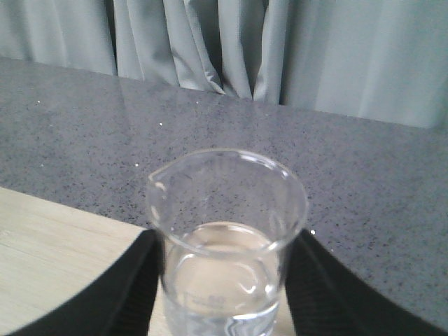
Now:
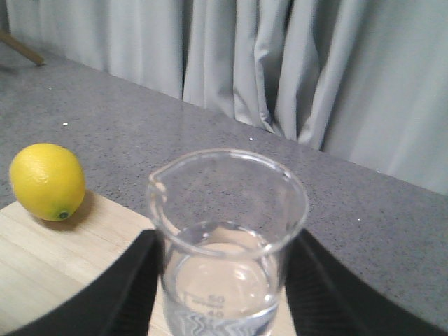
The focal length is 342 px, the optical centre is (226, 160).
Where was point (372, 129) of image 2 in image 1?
[334, 68]
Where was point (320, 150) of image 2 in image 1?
[280, 103]
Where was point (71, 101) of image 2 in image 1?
out of view
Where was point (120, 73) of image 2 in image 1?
[44, 58]
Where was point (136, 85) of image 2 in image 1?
[63, 68]
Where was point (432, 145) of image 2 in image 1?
[403, 71]
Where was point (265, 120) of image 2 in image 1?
[212, 80]
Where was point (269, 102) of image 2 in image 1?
[212, 58]
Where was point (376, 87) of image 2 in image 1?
[329, 16]
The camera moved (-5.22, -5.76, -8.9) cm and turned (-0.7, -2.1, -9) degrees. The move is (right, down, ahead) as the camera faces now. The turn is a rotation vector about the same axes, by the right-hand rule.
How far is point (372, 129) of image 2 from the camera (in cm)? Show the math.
Match in image 1: (334, 68)
Lens distortion: small
With the camera's turn undone = (334, 68) rotated by (0.7, 2.1, 9) degrees = (362, 82)
Disparity in y = 82 - 129 = -47 px
Pixels from centre = 82 - 160 = -78 px
Depth = (focal length * move down - pixels from centre * move ahead) / disparity = (342 * (-5.76) - (-78) * (-8.9)) / (-47) = (-1969.92 - 694.2) / (-47) = -2664.12 / (-47) = 56.7 cm
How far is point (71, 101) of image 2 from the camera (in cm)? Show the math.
Match in image 1: out of view, so can't triangulate
Depth: about 61.5 cm
